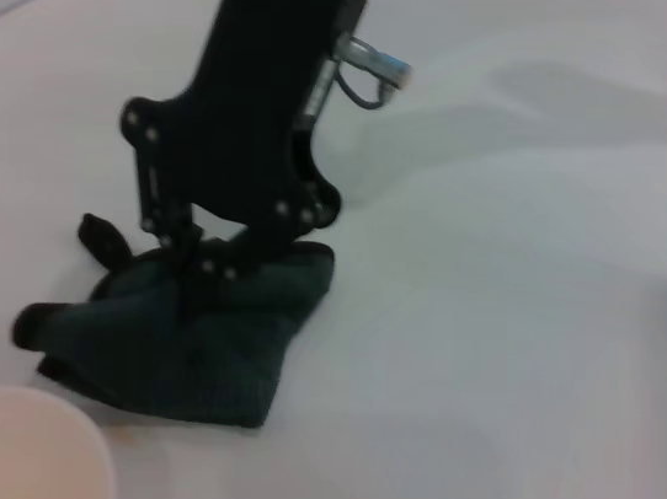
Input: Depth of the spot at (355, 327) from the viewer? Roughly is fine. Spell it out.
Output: Thirty-four centimetres.
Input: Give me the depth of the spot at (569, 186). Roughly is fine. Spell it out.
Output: Forty-five centimetres.
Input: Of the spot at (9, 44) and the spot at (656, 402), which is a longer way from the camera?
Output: The spot at (9, 44).
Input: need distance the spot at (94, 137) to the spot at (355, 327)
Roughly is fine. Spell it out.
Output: Twenty-two centimetres.
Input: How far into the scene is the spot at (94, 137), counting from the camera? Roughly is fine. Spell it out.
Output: Forty-six centimetres.
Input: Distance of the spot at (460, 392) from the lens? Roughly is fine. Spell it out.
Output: Thirty-two centimetres.
